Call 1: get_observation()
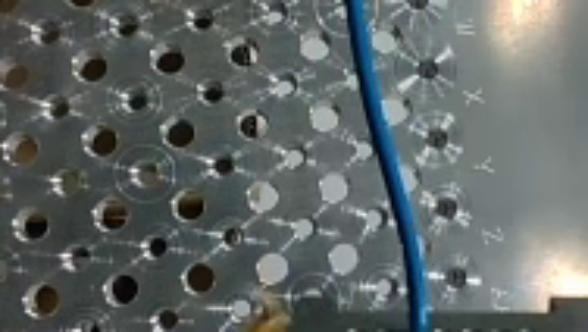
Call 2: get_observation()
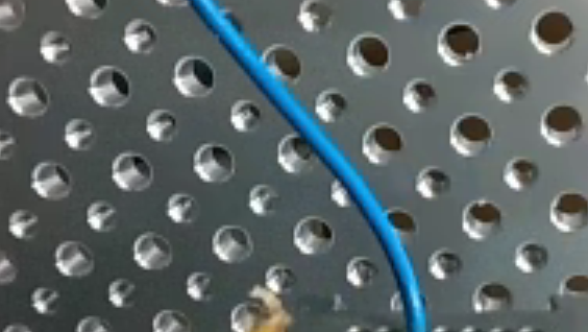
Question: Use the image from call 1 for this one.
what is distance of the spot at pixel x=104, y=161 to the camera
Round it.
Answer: ~26 centimetres.

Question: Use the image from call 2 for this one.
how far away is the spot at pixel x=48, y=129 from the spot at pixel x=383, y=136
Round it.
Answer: ~8 centimetres.

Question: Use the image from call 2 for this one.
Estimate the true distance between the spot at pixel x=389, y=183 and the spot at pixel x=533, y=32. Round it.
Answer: ~5 centimetres.

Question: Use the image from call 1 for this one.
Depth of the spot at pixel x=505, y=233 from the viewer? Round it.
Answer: ~26 centimetres.

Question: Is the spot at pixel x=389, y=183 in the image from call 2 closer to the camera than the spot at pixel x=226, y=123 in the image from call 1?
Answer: Yes.

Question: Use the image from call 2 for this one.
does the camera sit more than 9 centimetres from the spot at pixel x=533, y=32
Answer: Yes.

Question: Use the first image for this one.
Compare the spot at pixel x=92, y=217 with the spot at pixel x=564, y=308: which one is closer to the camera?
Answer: The spot at pixel x=564, y=308.

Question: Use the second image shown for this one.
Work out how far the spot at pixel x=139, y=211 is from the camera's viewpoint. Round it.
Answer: ~23 centimetres.

